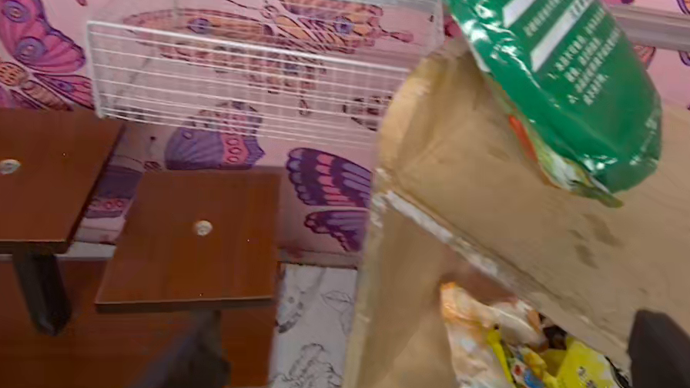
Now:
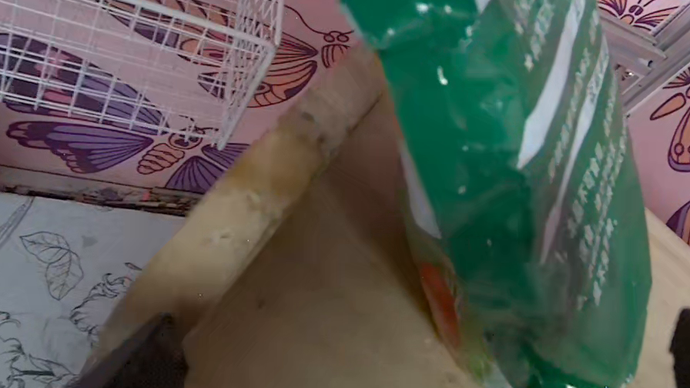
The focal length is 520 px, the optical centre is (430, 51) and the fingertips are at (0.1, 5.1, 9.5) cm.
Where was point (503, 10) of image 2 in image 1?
out of view
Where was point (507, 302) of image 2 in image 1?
[525, 100]
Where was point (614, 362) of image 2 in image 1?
[617, 147]
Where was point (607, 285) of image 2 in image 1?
[599, 100]
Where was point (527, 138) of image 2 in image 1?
[506, 15]
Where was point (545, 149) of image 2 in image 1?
[520, 21]
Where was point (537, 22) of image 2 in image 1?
out of view
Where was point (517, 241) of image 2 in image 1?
[514, 67]
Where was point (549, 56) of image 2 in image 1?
out of view
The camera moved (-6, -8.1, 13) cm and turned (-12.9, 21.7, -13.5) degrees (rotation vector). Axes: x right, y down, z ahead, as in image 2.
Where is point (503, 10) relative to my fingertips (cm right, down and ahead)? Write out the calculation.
Same point in image 1: out of view, so can't triangulate
Depth ≈ 8.2 cm
Right of the camera = (x - centre x) × depth / focal length = (503 - 430) × 8.2 / 520 = 1.2 cm
Down from the camera = (y - centre y) × depth / focal length = (10 - 51) × 8.2 / 520 = -0.6 cm
Offset = (right, down, depth) - fingertips = (1.2, -0.6, 8.2) - (0.1, 5.1, 9.5) = (1.1, -5.7, -1.3) cm
If I closed now, would that point be between the fingertips? no
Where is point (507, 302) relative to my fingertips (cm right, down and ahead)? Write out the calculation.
Same point in image 1: (525, 100)
Lens distortion: small
Without the rotation = (525, 100) rotated by (12.9, -21.7, 13.5) degrees = (326, -21)
Shift in y = -21 - 302 = -323 px
Pixels from centre = -21 - 51 = -72 px
Depth = (focal length × move down - pixels from centre × move ahead) / shift = (520 × (-8.1) - (-72) × 13) / (-323) = (-4212 - (-936)) / (-323) = -3276 / (-323) = 10.1 cm
Right of the camera ≈ 1.5 cm
Down from the camera ≈ 4.6 cm
Offset = (right, down, depth) - fingertips = (1.5, 4.6, 10.1) - (0.1, 5.1, 9.5) = (1.4, -0.5, 0.6) cm
If I closed now, would that point be between the fingertips? maybe
